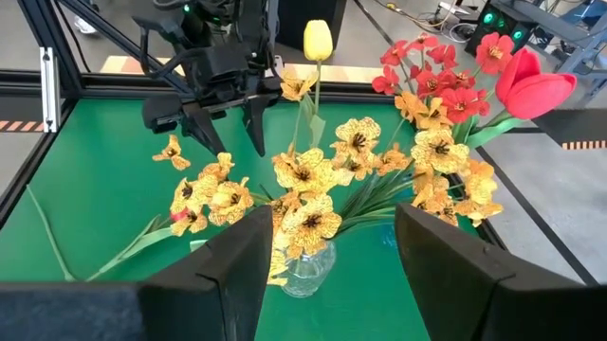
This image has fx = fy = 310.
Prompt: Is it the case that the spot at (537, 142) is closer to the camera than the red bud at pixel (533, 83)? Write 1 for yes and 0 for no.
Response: 0

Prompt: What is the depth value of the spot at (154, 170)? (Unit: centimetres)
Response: 52.7 cm

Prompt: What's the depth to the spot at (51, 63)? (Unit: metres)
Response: 0.563 m

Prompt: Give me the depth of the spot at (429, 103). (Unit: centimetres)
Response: 29.8 cm

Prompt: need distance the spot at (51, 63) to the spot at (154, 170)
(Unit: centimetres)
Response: 28.9 cm

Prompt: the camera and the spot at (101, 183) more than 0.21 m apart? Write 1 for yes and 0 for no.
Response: 1

